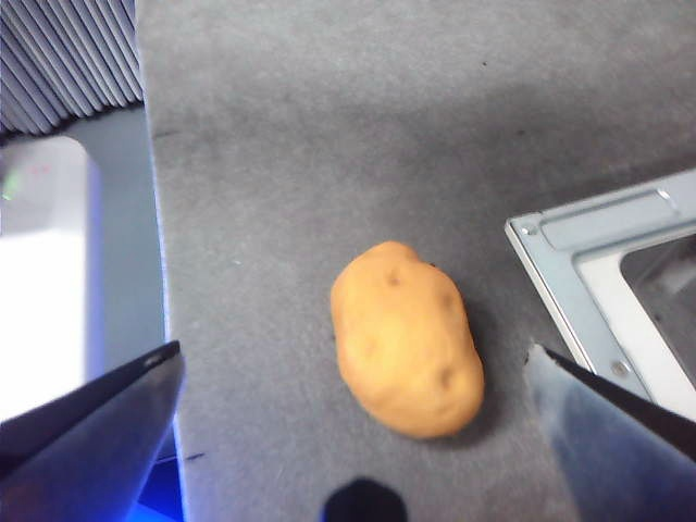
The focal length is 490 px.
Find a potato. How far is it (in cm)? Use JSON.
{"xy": [409, 363], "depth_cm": 20.3}
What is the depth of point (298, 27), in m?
0.401
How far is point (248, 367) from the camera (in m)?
0.259
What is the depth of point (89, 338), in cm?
27.6
